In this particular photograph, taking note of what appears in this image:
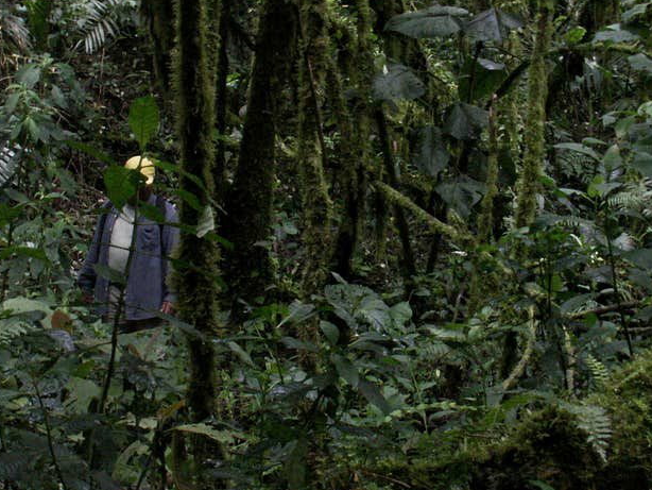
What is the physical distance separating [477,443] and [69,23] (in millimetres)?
7956

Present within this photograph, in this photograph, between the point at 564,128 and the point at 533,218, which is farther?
the point at 564,128

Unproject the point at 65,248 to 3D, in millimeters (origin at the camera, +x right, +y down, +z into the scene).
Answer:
(-1446, 7, 5194)

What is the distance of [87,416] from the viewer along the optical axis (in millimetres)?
1794

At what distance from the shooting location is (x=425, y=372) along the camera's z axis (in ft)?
9.27

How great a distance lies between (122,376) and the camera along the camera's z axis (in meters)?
2.18

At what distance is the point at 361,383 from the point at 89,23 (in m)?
7.94

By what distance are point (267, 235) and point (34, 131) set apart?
4.38 feet

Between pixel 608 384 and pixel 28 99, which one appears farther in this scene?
pixel 28 99

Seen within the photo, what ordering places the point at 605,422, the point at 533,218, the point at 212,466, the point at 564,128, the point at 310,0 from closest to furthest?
the point at 605,422 → the point at 212,466 → the point at 310,0 → the point at 533,218 → the point at 564,128

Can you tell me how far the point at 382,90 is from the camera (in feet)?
9.95

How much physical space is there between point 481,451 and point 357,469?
235 millimetres

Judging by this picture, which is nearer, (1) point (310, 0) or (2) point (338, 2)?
(1) point (310, 0)

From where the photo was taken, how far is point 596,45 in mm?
3319

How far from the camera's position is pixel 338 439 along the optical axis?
1.98 m

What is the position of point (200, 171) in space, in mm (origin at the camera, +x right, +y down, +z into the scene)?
(-295, -175, 2152)

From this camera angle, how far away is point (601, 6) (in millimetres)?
4826

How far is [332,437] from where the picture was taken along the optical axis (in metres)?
1.91

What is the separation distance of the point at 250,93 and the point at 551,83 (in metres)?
1.75

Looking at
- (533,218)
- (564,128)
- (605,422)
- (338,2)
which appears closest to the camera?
(605,422)

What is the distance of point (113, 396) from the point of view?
8.79 ft

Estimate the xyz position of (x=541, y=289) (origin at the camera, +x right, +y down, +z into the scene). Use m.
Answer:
(0.59, 0.12, 2.47)

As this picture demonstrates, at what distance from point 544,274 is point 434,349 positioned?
1.25 ft
